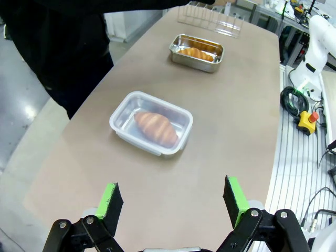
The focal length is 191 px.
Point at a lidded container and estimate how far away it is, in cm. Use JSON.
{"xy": [151, 122], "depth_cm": 47.9}
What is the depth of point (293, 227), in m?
0.079
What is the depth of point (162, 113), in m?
0.523
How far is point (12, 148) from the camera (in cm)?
140.5
